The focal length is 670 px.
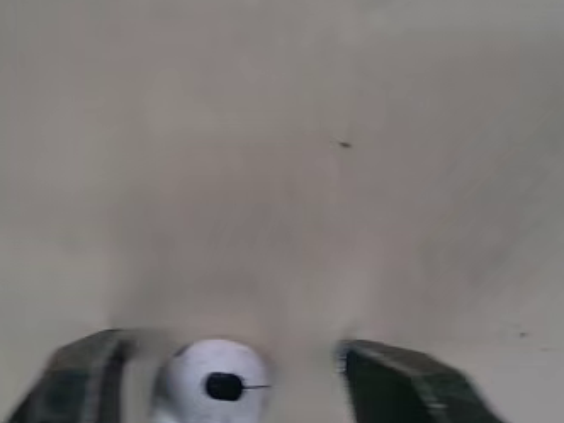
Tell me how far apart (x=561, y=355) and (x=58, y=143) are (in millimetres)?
79

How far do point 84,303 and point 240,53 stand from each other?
0.134 feet

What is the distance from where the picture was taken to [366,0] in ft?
0.290

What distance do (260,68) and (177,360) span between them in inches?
1.68

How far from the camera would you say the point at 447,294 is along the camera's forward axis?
0.098 m

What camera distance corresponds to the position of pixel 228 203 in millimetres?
92

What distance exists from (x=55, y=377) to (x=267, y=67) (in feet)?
0.156

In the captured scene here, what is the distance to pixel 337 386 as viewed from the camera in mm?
99

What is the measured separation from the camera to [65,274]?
0.302 ft

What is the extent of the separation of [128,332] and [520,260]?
5.7 cm

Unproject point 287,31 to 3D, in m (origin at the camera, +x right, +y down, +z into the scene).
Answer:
(0.000, -0.023, 0.088)

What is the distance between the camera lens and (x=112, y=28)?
3.38 inches

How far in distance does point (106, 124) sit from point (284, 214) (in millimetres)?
27

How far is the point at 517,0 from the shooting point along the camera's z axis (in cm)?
9.0

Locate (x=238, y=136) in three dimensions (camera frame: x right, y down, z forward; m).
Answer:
(-0.006, -0.010, 0.090)

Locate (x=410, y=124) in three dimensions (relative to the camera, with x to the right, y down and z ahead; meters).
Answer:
(0.017, -0.011, 0.092)

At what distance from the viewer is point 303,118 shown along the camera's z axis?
91mm

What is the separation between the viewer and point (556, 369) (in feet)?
0.334
